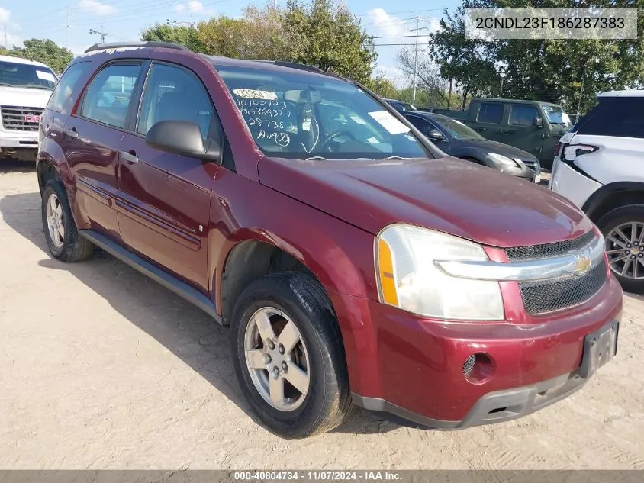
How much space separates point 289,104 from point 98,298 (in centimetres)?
214

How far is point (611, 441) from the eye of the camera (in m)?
2.70

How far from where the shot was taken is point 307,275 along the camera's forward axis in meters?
2.44

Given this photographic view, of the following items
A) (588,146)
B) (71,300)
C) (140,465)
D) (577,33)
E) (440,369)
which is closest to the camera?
(440,369)

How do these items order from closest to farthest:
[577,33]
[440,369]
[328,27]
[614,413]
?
1. [440,369]
2. [614,413]
3. [577,33]
4. [328,27]

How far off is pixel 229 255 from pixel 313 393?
839 millimetres

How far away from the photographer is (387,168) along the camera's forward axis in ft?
9.33

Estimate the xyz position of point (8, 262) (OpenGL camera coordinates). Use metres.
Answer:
(-2.80, -0.19, -4.79)

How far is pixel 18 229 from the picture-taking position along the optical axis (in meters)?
5.91

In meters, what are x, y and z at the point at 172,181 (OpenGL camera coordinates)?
(-0.86, 0.34, -3.10)

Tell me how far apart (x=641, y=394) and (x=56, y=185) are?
15.2 ft

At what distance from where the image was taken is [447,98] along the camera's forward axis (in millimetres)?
30459

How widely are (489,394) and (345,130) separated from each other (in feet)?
6.23

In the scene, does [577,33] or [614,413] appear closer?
[614,413]

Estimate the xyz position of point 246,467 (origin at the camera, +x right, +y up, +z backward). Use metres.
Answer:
(-0.33, -1.00, -2.37)

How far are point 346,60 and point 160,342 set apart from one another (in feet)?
81.0

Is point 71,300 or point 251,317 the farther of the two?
point 71,300

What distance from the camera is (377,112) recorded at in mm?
3664

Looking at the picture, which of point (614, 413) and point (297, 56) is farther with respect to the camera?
point (297, 56)

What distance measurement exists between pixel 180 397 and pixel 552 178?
13.8ft

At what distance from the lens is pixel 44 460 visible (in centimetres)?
234

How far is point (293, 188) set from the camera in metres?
2.46

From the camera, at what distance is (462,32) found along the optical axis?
22.7m
